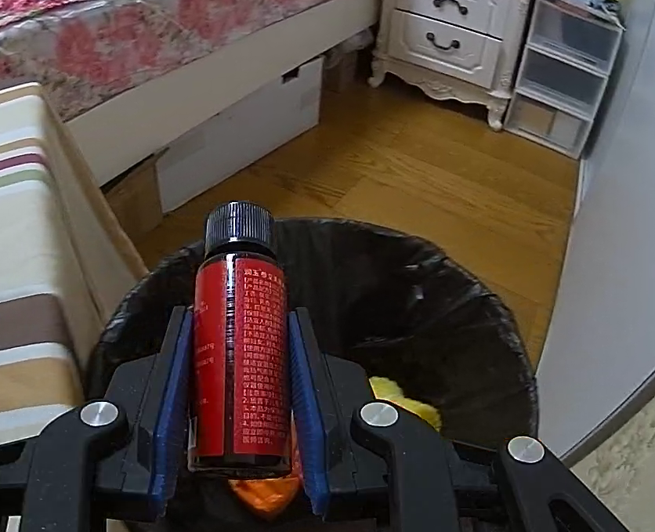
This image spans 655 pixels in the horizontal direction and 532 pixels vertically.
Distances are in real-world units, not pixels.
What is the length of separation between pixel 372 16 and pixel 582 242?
107.5 centimetres

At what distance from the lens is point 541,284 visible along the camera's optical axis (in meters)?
1.14

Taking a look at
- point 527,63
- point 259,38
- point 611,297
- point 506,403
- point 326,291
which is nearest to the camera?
point 506,403

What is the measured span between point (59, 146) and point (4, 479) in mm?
347

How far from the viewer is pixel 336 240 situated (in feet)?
1.20

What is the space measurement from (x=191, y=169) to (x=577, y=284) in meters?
0.94

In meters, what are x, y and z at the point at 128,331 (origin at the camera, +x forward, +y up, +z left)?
(0.282, -0.043, 0.122)

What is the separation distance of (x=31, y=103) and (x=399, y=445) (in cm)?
37.4

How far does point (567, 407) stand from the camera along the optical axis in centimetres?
62.3

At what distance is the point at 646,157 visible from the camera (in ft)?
2.34

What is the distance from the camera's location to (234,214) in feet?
0.42

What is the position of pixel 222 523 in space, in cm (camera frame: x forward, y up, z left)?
(26.6, -16.3, 5.8)

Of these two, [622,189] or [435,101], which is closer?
[622,189]

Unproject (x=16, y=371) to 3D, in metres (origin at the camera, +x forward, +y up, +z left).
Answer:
(0.169, -0.049, 0.127)

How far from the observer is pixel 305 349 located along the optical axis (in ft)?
0.34

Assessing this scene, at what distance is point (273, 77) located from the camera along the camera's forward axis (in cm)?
121.2

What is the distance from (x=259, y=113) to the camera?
4.086 feet

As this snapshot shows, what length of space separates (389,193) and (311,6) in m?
0.56

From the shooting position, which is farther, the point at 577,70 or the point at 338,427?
the point at 577,70

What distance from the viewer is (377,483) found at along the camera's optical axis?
7.2cm

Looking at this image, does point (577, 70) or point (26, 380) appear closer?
point (26, 380)

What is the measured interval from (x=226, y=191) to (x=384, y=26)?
882 millimetres

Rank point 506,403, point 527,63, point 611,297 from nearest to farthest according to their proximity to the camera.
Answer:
1. point 506,403
2. point 611,297
3. point 527,63
